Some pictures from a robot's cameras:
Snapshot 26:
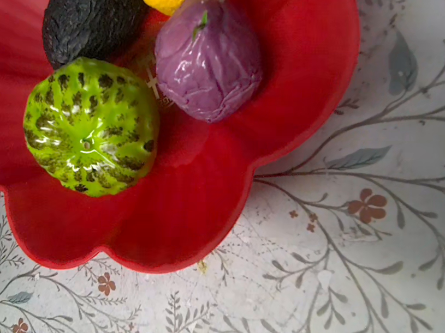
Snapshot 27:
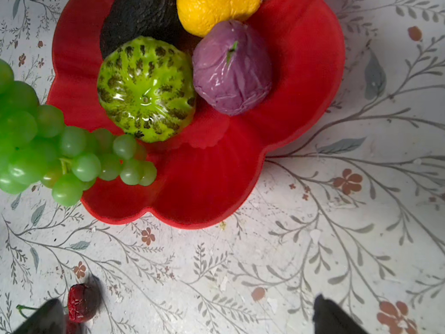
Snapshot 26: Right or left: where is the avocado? Left
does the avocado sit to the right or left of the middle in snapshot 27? Left
